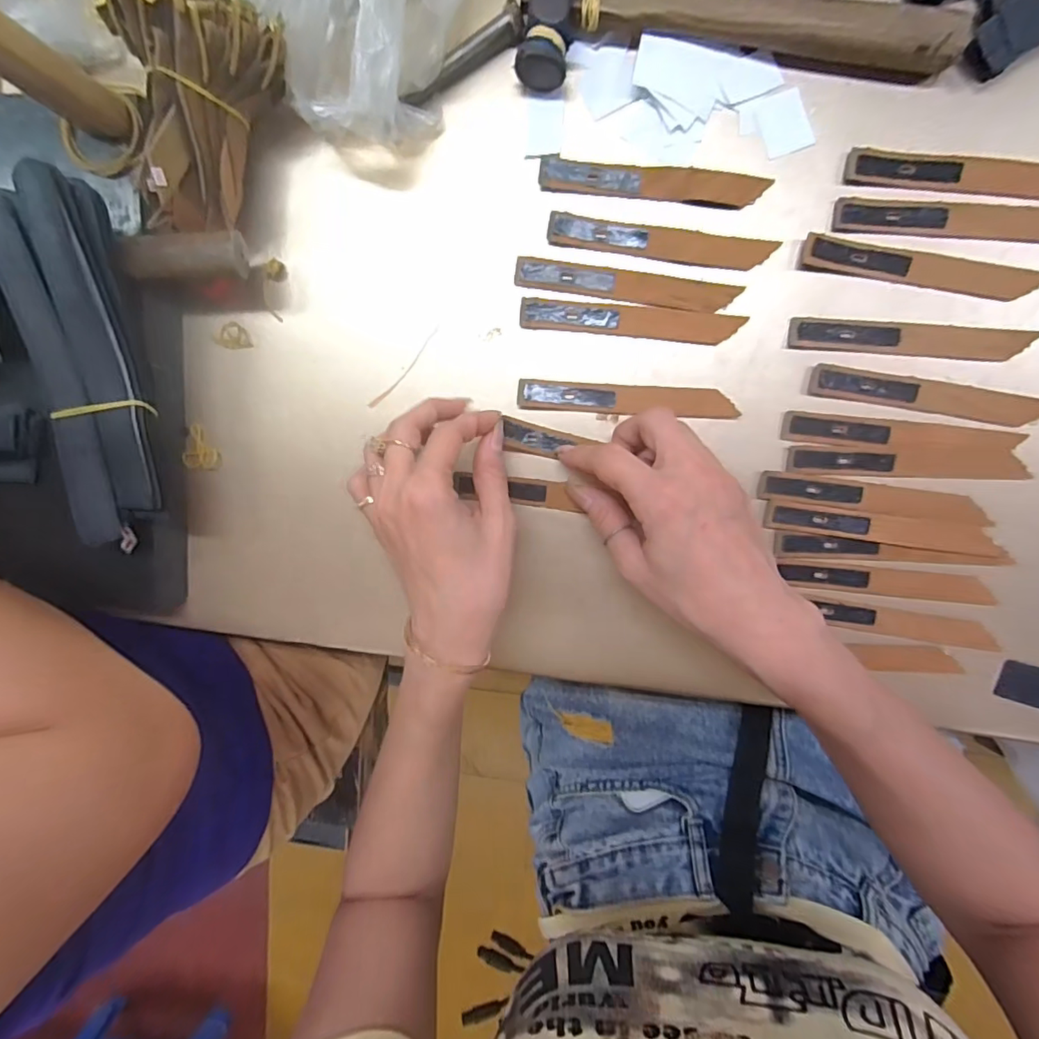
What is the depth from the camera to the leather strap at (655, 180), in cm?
29.1
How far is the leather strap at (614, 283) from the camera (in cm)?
30.1
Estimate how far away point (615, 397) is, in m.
0.31
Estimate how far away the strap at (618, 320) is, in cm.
30.3
